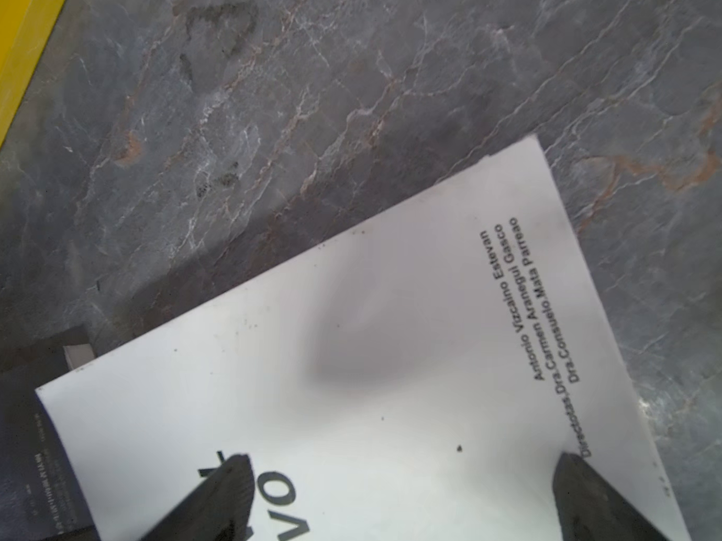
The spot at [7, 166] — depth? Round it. About 0.25 metres.
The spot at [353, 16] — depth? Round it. About 0.15 metres.
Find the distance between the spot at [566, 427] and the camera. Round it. About 0.09 metres.
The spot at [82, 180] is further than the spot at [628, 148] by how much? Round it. About 0.11 metres.
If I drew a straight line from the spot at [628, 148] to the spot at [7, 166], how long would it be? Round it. About 0.34 metres.
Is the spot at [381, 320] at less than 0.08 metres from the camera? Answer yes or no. No.
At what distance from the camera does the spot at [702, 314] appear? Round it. About 0.11 metres.
